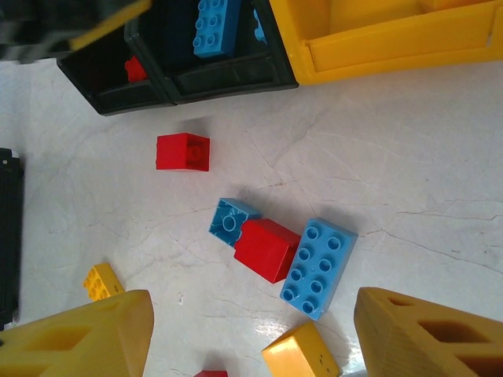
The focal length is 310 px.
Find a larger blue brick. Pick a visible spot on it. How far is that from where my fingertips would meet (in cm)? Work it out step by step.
Where the fingertips would meet: pixel (252, 305), depth ≈ 9.3 cm
Larger blue brick: pixel (325, 247), depth ≈ 20.7 cm
Ahead = object depth - fingertip depth = 20.7 - 9.3 = 11.4 cm
Right of the fingertips ≈ 5.1 cm
Down from the fingertips ≈ 0.4 cm
Total distance = √(ahead² + right² + down²) = √(11.4² + 5.1² + 0.4²) = 12.5 cm
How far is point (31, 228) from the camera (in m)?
0.501
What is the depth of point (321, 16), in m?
0.211
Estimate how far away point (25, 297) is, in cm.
50.5
